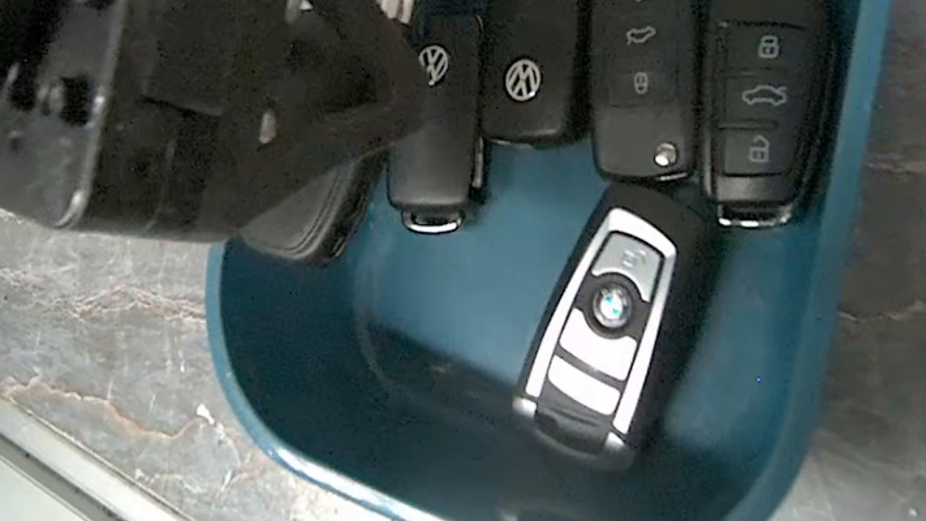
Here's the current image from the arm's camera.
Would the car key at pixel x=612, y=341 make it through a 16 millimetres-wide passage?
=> No
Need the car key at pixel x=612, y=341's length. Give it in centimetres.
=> 7.4
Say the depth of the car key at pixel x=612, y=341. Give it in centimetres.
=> 24.5
